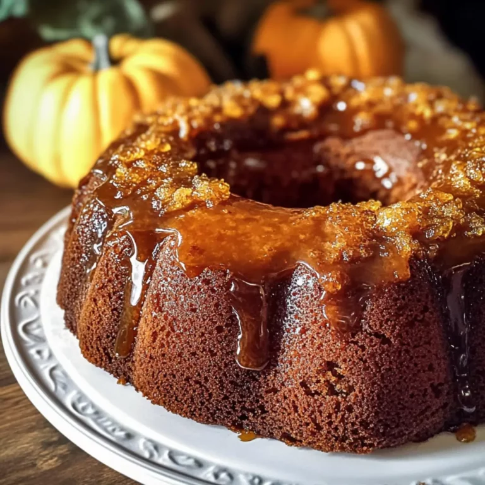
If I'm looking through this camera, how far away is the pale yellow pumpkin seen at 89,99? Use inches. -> 19.1 in
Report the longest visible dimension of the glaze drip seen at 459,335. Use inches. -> 2.1 in
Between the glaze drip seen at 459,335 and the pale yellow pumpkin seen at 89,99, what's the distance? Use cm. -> 22.8 cm
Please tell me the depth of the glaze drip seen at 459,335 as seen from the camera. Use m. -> 0.355 m
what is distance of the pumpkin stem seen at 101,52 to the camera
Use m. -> 0.497 m
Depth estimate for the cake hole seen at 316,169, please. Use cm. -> 45.1 cm
